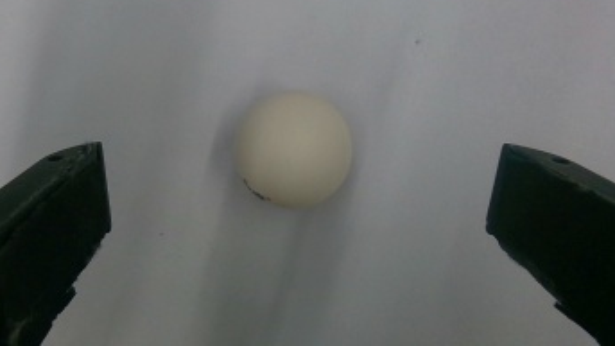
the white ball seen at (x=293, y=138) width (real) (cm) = 4
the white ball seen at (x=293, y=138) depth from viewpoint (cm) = 12
